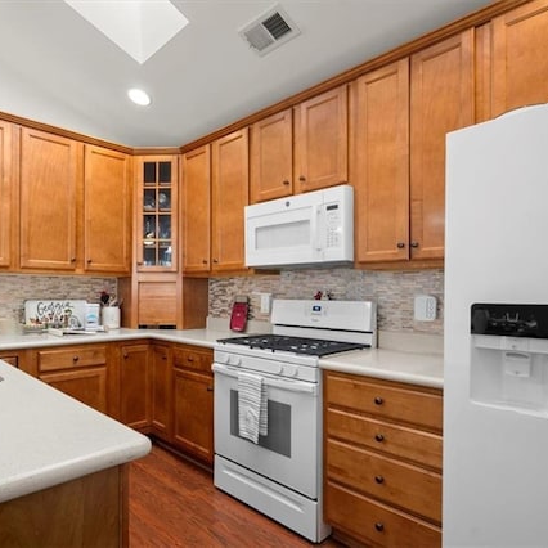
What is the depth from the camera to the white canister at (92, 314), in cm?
346.9
